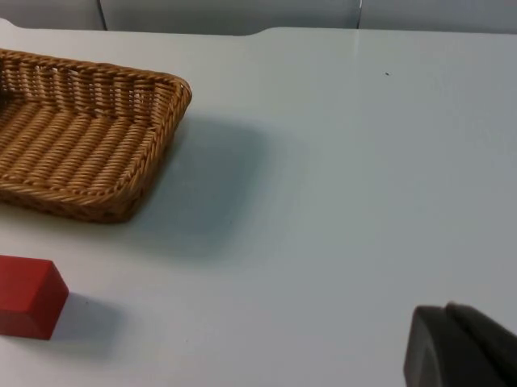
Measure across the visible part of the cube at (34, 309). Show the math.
Actual span: about 6.6 cm
Opposite edges: (34, 259), (34, 338)
Apparent span = 338 - 259 = 79 px
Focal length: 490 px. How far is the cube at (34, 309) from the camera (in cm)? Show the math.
Depth = focal length * actual span / apparent span = 490 * 6.6 / 79 = 40.9 cm
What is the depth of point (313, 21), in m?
0.782
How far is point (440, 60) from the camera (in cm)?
69.5
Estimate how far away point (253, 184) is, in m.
0.538
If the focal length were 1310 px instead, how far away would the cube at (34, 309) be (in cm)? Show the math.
Depth = focal length * actual span / apparent span = 1310 * 6.6 / 79 = 109.4 cm
